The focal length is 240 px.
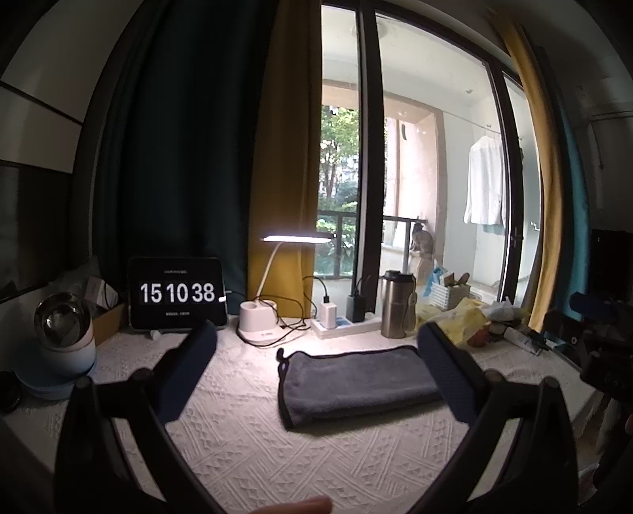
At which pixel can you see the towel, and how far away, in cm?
(358, 381), 36.6 cm

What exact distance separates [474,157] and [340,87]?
158.7 cm

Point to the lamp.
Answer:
(261,316)

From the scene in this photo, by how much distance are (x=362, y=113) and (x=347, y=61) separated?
10.60 inches

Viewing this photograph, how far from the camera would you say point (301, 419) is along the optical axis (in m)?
0.270

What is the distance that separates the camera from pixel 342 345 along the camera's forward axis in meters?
0.531

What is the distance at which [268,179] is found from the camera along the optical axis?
1.786 feet

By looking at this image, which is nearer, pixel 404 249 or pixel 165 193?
pixel 165 193

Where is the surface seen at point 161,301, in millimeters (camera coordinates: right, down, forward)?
(-358, 107, 481)

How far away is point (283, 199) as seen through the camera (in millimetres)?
554

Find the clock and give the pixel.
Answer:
(177, 293)

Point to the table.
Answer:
(277, 446)

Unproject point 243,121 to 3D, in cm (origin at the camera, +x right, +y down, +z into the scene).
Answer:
(-17.5, -33.2, 51.8)

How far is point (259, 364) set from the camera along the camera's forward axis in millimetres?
422

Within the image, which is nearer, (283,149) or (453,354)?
(453,354)

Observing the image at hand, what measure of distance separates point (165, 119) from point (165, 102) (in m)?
0.053

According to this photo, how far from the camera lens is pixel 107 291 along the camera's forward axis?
0.393 metres

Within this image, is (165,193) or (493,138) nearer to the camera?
(165,193)

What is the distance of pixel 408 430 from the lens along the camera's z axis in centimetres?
25.2

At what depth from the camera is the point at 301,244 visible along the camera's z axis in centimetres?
58.4

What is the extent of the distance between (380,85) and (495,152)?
4.624ft
